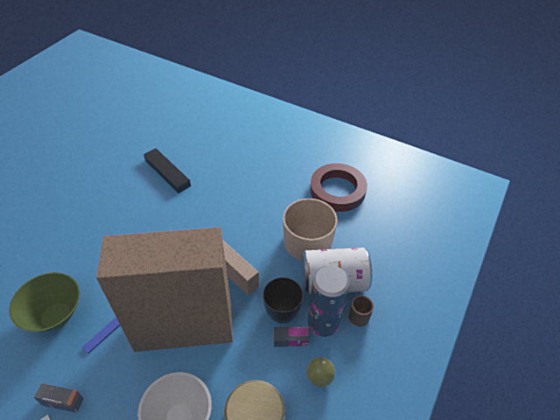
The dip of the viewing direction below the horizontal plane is 49°.
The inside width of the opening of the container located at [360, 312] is 1.2 inches.
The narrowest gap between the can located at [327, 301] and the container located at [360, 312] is 0.7 inches.
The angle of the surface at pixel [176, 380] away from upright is 34°.
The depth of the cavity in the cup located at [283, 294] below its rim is 2.0 inches.
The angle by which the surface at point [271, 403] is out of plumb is 90°.
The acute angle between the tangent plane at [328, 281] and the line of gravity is 90°.
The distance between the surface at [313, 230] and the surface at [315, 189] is 3.6 inches.
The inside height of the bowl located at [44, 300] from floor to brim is 1.9 inches.
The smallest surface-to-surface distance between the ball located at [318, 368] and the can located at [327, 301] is 1.7 inches.
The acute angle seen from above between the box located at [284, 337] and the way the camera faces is 88°.
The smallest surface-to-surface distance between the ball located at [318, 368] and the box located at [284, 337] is 1.2 inches.
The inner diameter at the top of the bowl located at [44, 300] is 3.9 inches.
